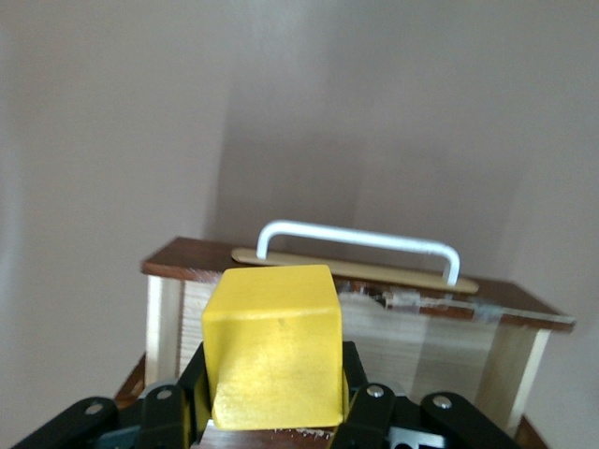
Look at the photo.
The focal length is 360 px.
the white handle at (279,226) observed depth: 0.282 metres.
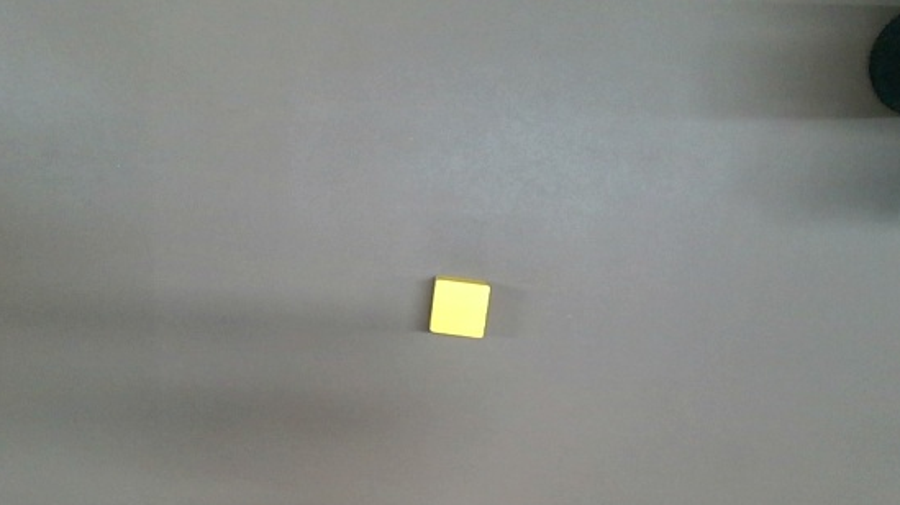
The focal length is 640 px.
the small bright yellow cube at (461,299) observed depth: 0.586 metres.
